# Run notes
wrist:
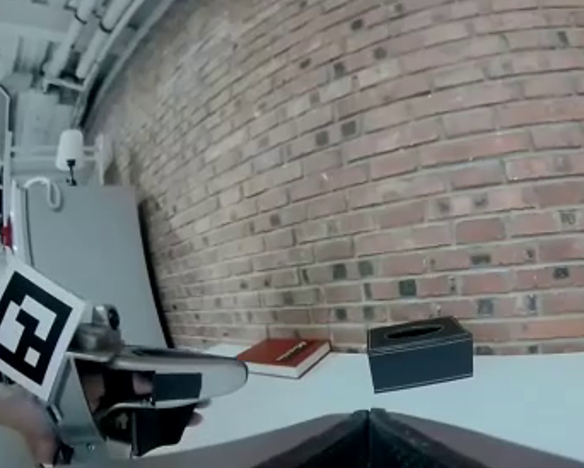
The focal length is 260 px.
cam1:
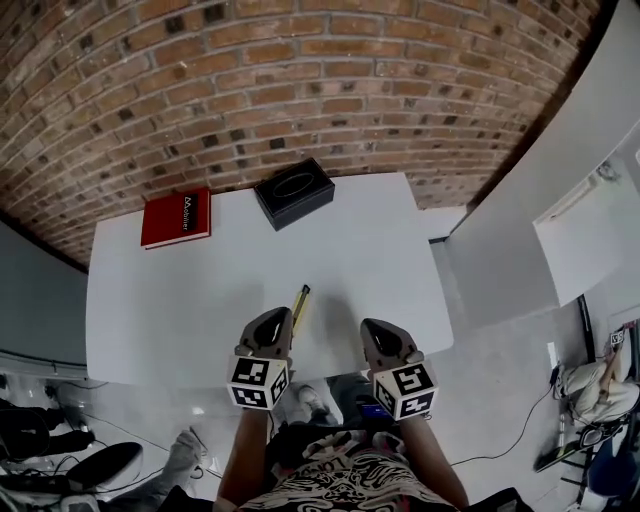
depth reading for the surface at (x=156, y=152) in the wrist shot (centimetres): 122.6
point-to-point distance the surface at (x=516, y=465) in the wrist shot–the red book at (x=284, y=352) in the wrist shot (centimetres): 68.5
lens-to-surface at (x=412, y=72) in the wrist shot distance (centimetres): 51.7
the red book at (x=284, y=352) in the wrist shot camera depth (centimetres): 66.4
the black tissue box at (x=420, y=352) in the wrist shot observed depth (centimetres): 38.3
